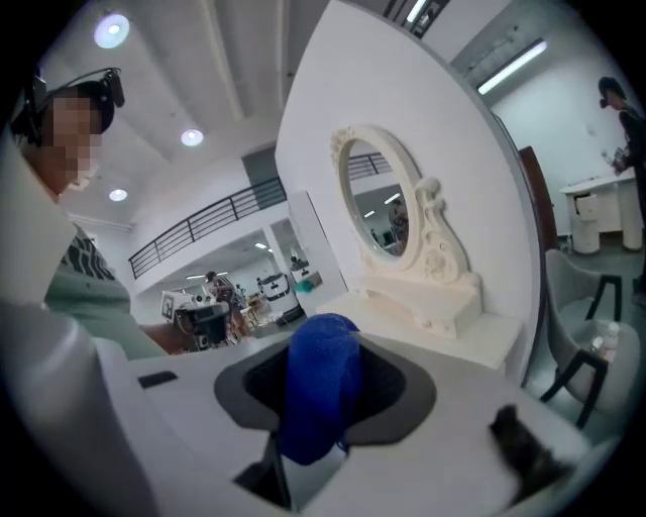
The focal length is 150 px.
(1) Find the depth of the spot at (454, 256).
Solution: Around 36.1 cm
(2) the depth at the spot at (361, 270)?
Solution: Around 116.4 cm
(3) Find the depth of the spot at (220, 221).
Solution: Around 369.2 cm
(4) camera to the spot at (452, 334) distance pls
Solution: Around 31.6 cm
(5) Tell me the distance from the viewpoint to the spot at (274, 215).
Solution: Around 387.4 cm
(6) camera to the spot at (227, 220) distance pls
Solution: Around 375.3 cm
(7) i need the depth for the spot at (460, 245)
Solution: Around 34.8 cm
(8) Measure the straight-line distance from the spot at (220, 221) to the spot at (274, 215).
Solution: Around 155.8 cm
